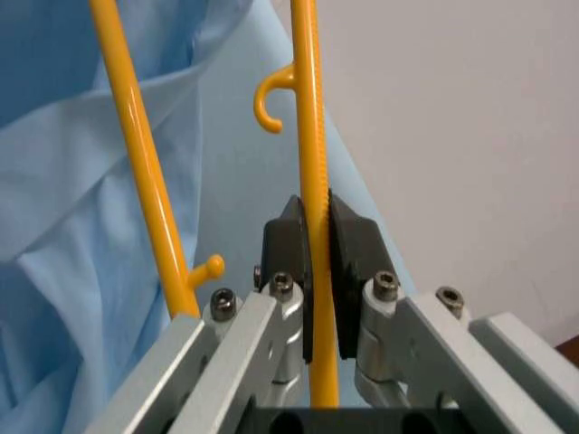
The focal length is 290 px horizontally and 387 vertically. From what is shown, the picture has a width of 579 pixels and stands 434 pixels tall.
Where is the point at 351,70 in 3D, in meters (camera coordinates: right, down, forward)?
(0.123, -0.211, 0.553)

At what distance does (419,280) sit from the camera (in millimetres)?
568

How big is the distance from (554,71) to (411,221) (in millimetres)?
288

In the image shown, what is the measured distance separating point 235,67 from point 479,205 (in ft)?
1.577

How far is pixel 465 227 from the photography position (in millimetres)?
542

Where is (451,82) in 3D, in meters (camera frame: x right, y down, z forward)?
(0.297, -0.183, 0.522)

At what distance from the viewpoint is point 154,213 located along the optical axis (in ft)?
0.395

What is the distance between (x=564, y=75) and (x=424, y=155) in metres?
0.229

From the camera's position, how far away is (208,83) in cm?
53.4

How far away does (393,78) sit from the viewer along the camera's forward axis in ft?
1.778

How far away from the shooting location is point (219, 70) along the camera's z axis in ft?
1.724

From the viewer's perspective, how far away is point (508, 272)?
0.530 m

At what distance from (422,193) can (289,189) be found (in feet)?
0.841

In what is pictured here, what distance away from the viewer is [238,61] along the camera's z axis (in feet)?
1.696

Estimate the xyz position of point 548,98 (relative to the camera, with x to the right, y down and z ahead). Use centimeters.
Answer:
(44.4, -15.3, 49.0)

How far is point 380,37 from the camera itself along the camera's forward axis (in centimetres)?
53.2

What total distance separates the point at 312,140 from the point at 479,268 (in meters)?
0.553

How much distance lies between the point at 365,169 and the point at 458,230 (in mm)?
190
